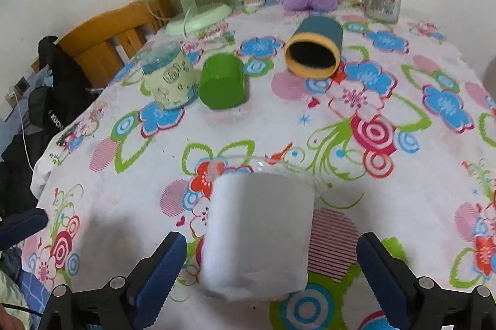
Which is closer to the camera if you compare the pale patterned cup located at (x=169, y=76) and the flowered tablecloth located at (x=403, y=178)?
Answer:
flowered tablecloth
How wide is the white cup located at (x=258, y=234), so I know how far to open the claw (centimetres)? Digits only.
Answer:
5.8
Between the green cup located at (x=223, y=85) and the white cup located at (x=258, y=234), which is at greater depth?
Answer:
green cup
